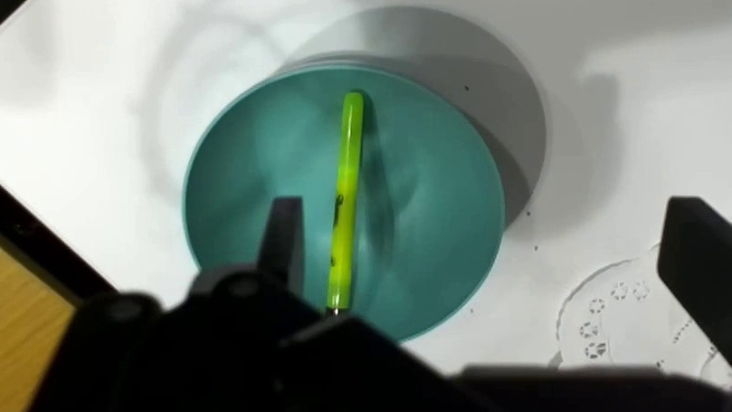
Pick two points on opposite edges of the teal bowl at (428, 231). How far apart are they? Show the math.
Physical size ≈ 16.8 cm
Edge pixels: (204, 136), (499, 245)
Size in pixels = √((499 - 204)² + (245 - 136)²) = 314 px
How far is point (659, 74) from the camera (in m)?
0.396
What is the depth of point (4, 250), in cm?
42.1
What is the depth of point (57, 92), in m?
0.388
